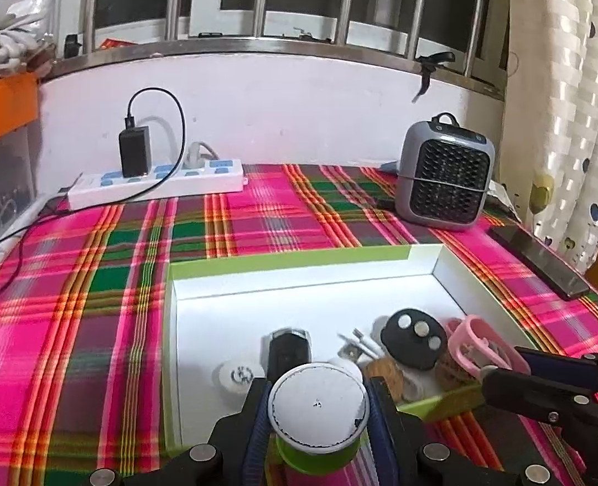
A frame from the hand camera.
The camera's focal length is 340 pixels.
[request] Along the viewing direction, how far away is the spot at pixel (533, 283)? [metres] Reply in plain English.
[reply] From the viewpoint of this photo, the spot at pixel (533, 283) is 0.334 metres away.
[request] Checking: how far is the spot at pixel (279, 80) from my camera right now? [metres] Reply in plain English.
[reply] The distance between the lens and the spot at pixel (279, 80) is 0.522 metres.
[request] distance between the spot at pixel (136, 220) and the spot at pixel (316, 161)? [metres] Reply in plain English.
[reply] A string stretched from the spot at pixel (136, 220) to the spot at pixel (316, 161) would measure 0.339 metres.
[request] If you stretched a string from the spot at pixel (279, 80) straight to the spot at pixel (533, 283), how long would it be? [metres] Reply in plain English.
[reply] The distance of the spot at pixel (279, 80) from the spot at pixel (533, 283) is about 0.479 metres.
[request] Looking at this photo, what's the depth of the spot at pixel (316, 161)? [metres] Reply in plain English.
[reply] The distance between the camera and the spot at pixel (316, 161) comes out to 0.605 metres.
